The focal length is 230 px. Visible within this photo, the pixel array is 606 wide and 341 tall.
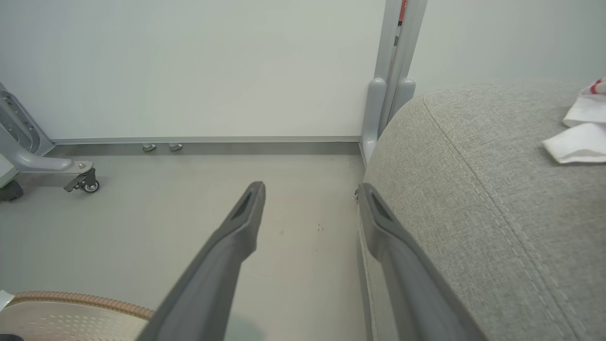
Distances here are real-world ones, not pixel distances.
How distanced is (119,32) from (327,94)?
0.451m

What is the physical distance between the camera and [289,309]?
37.5cm

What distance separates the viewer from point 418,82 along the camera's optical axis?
1.674 ft

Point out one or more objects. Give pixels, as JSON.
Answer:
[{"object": "white cloth", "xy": [580, 132]}]

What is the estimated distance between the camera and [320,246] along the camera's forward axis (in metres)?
0.458

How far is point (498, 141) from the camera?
0.165 meters

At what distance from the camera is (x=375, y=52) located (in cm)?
47.6

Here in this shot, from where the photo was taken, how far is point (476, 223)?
14.1cm

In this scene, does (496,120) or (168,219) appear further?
(168,219)

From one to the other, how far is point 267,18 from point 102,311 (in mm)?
514

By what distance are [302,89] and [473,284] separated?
0.483m

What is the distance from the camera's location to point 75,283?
0.412 m

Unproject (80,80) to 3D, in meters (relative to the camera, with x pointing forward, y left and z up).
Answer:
(0.521, 0.523, 0.210)

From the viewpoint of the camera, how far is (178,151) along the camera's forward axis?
2.276 ft

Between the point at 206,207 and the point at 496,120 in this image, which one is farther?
the point at 206,207

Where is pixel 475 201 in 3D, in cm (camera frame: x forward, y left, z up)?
(14.9, -11.2, -2.0)

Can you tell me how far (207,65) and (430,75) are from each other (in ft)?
1.588
